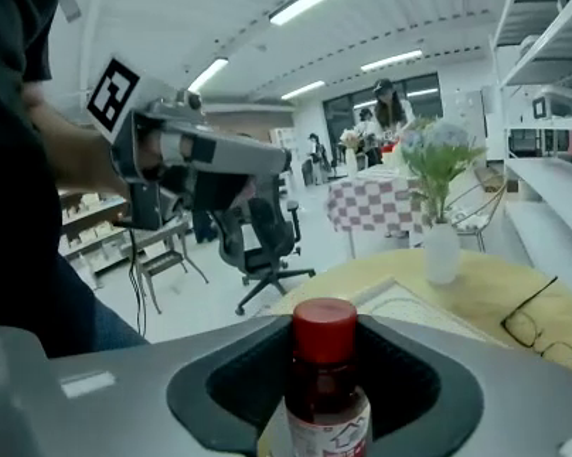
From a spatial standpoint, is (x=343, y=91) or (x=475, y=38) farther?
(x=343, y=91)

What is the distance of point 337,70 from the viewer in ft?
12.266

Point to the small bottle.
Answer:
(324, 406)

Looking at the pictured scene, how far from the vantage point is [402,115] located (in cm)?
152.0

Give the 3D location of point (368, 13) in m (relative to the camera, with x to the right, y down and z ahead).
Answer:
(1.005, -2.973, 1.962)

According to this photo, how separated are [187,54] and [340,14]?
7.468ft

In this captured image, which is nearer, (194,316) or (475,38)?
(194,316)

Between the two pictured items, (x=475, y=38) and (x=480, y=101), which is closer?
(x=475, y=38)

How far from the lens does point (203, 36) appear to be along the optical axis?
2.189 meters

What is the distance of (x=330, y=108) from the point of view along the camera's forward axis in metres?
4.481

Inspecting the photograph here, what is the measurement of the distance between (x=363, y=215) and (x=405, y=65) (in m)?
4.642

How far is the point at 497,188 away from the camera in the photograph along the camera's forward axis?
7.183 feet

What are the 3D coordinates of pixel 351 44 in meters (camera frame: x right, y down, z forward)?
(1.045, -3.283, 2.894)

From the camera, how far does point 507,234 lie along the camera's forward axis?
4.501ft

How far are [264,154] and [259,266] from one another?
134.3 cm

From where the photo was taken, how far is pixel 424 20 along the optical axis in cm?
196.4

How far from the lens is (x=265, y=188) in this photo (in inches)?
49.63

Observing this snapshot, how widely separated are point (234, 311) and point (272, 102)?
4.979 meters
